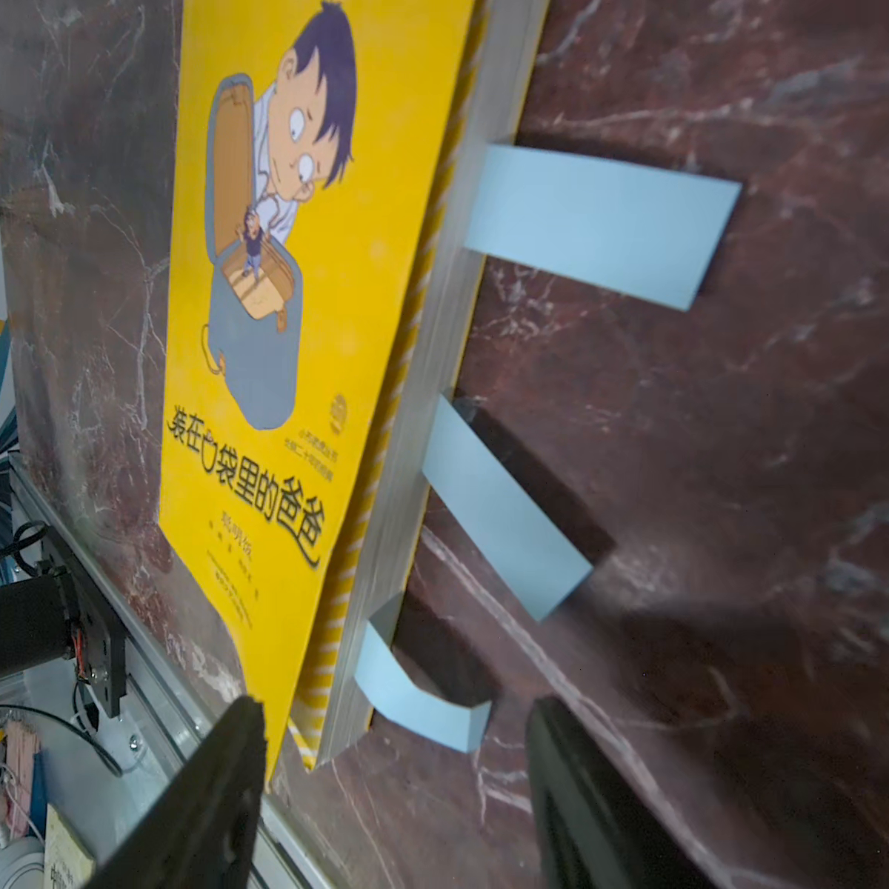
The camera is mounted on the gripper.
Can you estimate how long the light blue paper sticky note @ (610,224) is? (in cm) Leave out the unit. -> 4.7
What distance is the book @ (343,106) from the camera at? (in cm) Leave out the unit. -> 11.8
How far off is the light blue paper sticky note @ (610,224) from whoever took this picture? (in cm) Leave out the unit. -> 9.4
